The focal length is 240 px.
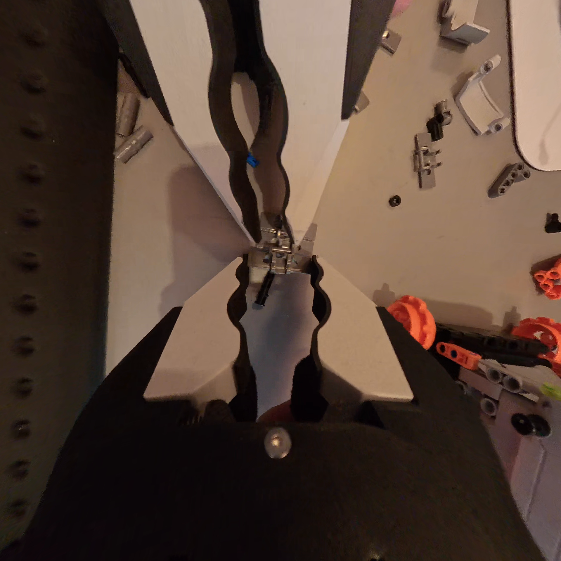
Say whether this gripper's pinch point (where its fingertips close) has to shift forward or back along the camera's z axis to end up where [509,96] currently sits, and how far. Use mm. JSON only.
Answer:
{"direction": "forward", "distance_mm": 28}

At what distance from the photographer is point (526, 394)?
0.10 m

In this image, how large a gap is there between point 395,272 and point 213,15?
16.4cm

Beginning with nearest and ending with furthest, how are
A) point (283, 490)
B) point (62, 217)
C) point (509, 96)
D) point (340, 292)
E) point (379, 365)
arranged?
point (283, 490), point (379, 365), point (340, 292), point (62, 217), point (509, 96)

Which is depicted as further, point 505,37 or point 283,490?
point 505,37

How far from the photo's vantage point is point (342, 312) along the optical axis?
9.0 cm

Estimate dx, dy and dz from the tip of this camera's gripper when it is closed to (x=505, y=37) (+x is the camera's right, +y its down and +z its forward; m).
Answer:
(0.169, -0.168, 0.025)

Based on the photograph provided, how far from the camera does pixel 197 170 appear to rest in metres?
0.15

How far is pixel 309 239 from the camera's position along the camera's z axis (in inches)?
6.33

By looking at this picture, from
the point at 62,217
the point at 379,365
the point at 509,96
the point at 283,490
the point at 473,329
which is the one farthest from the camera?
the point at 509,96

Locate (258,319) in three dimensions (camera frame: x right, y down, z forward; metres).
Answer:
(-0.015, 0.026, 0.159)

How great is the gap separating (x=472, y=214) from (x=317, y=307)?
16.3cm

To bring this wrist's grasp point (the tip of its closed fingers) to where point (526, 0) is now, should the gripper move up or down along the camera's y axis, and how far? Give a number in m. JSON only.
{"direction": "up", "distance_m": 0.194}

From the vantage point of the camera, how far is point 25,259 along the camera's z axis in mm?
118

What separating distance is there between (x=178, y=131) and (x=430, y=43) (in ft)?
0.65

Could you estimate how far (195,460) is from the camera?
1.83 inches

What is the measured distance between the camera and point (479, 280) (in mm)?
185

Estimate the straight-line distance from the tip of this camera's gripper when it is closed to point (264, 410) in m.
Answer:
0.11

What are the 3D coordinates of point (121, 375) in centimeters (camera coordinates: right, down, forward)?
(-4.5, 2.7, 6.7)

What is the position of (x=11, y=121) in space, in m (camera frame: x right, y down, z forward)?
(-0.130, -0.076, 0.113)

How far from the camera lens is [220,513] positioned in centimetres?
4.0

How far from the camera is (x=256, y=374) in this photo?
0.527ft

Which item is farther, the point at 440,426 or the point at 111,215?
the point at 111,215

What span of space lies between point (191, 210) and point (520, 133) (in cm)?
25.2

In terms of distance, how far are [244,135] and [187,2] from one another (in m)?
0.08

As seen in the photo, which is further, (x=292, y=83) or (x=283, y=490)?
(x=292, y=83)

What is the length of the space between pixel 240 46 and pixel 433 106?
0.14 meters
